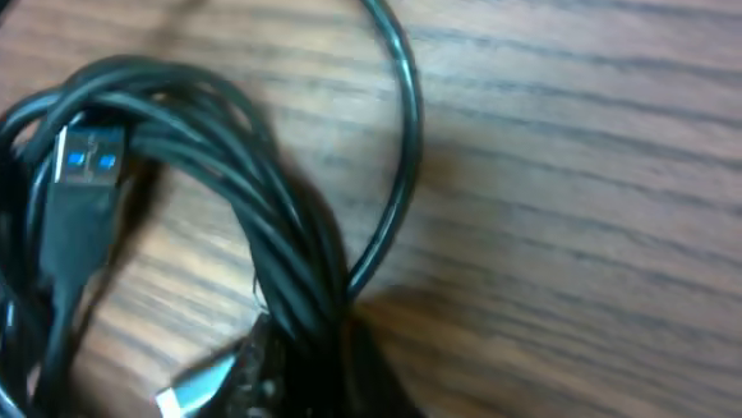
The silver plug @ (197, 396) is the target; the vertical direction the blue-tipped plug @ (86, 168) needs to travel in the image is down.
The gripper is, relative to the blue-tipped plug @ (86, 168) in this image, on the right.
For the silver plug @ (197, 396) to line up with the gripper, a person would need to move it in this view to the right.
